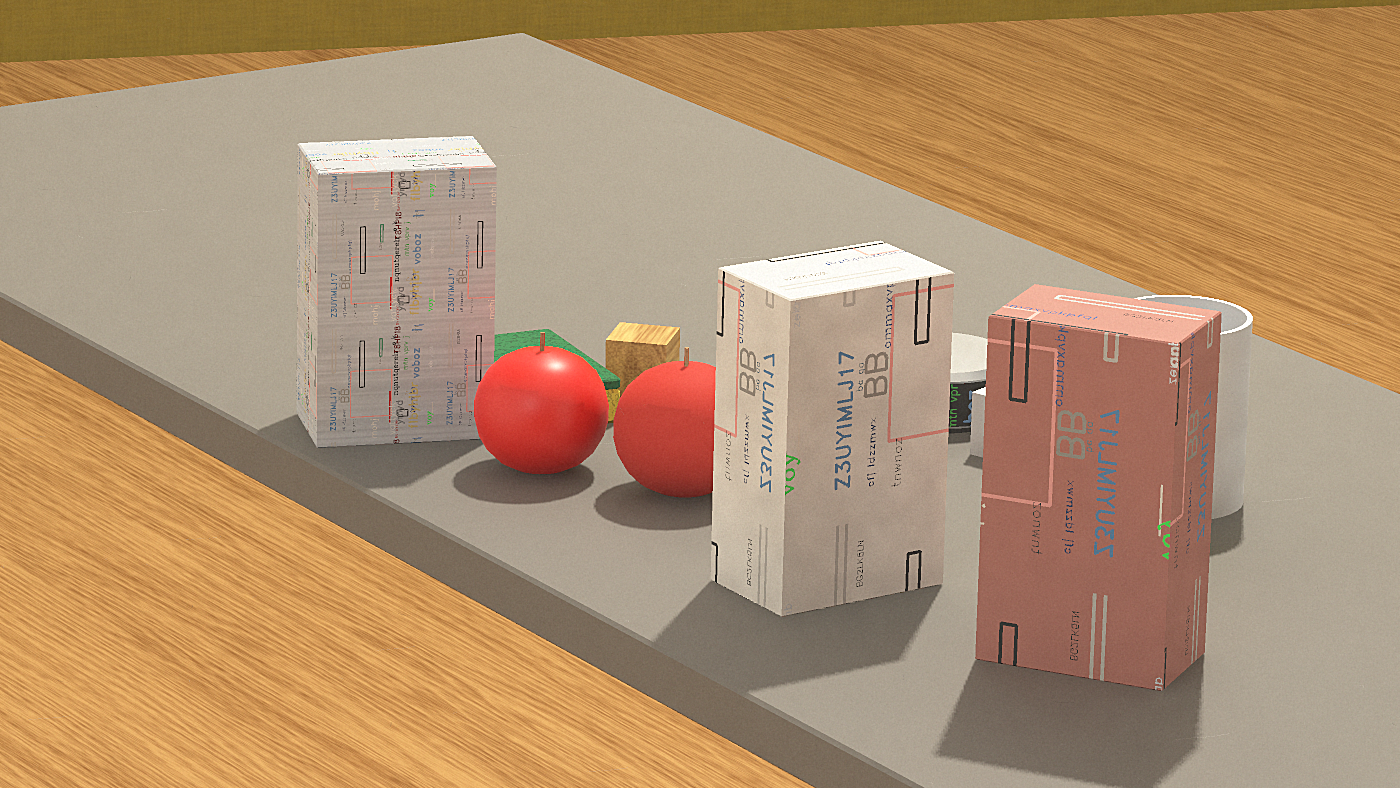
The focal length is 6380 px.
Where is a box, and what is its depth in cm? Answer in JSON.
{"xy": [831, 426], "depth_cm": 321.3}
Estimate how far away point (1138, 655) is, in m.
3.14
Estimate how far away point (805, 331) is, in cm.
318.7
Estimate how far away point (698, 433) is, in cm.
336.7
